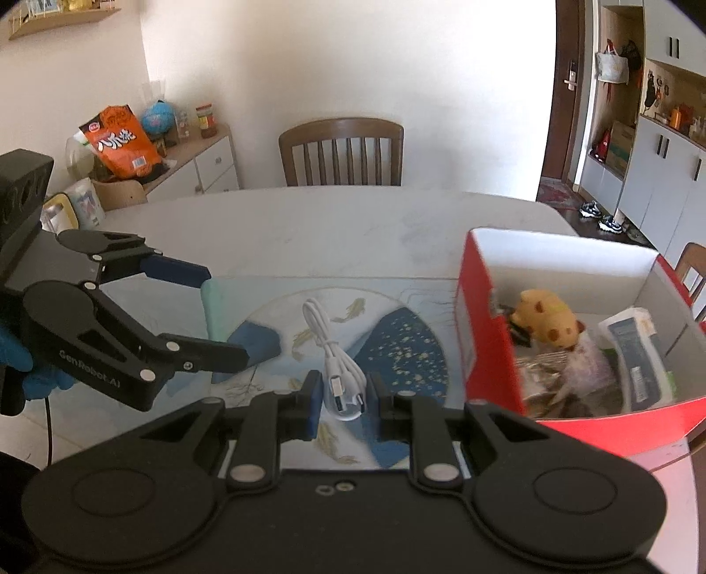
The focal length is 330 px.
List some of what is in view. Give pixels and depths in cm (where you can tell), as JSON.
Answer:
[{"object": "white tube", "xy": [640, 353]}, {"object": "orange bag", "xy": [122, 141], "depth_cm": 63.0}, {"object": "white USB cable", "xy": [342, 375]}, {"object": "yellow plush toy", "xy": [547, 320], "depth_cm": 26.8}]

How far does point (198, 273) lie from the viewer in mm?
241

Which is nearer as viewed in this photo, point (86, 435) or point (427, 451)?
point (427, 451)

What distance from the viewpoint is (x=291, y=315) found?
1.261ft

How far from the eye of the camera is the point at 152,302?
422 mm

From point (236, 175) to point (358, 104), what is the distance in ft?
1.862

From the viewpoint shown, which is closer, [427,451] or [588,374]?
[427,451]

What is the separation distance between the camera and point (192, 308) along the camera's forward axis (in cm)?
40.6

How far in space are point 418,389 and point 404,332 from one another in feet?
0.244

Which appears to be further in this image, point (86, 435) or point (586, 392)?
point (86, 435)

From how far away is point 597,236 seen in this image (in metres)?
1.815

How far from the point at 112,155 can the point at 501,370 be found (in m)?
0.972

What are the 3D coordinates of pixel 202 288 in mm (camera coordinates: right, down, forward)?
(-111, -13, 240)

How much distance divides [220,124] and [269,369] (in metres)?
1.198

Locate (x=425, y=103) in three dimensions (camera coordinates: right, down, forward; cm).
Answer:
(28.7, -72.6, 101.4)

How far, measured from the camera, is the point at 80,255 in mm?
159

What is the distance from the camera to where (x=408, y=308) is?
38.2 centimetres

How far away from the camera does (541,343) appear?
284 mm
